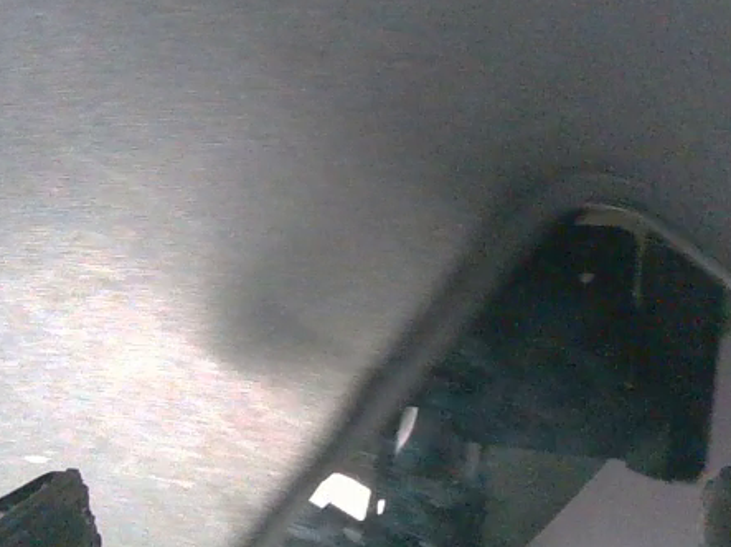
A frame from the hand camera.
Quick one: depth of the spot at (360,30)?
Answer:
From the viewpoint of this photo, the spot at (360,30) is 99 millimetres away.
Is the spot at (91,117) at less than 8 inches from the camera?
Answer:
Yep.
